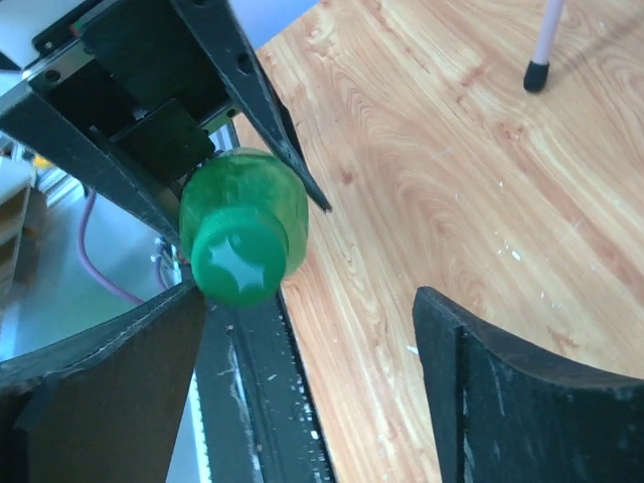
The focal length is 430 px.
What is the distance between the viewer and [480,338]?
92mm

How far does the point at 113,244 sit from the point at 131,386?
2.020 feet

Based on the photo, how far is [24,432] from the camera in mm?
62

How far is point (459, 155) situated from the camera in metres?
0.416

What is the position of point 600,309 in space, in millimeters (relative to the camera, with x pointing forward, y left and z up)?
(303, -197, -48)

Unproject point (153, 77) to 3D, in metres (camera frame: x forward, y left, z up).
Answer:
(0.202, 0.079, 0.077)

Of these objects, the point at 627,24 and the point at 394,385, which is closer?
the point at 394,385

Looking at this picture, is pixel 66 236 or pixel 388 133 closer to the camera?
pixel 388 133

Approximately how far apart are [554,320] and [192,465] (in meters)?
0.350

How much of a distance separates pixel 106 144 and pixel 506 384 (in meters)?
0.191

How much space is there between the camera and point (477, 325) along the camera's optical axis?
0.103 meters

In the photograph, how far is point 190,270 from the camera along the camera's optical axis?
53.8 cm

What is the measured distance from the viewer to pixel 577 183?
34.8cm

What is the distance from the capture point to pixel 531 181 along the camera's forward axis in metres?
0.368

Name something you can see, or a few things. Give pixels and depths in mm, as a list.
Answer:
- cap (239,257): 132 mm

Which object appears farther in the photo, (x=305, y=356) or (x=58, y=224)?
(x=58, y=224)

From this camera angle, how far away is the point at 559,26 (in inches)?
16.54

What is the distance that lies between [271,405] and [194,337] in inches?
11.42
